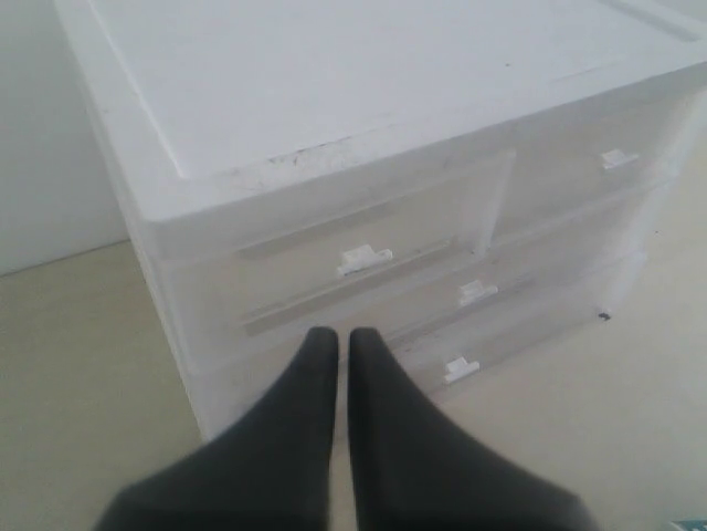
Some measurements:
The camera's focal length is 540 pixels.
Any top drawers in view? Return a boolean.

true

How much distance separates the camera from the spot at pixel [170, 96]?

271 millimeters

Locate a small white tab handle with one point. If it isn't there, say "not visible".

[365, 258]

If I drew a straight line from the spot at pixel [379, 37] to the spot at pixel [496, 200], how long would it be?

123 millimeters

